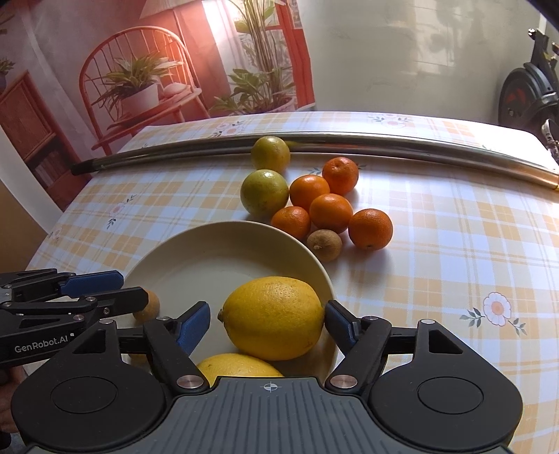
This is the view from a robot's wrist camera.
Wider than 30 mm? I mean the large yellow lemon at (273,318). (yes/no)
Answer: yes
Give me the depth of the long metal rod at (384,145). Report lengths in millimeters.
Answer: approximately 275 mm
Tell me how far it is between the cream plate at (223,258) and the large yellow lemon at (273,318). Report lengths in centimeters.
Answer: approximately 12.5 cm
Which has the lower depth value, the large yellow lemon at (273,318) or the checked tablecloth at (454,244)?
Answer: the large yellow lemon
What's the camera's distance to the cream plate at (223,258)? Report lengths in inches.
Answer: approximately 9.4 in
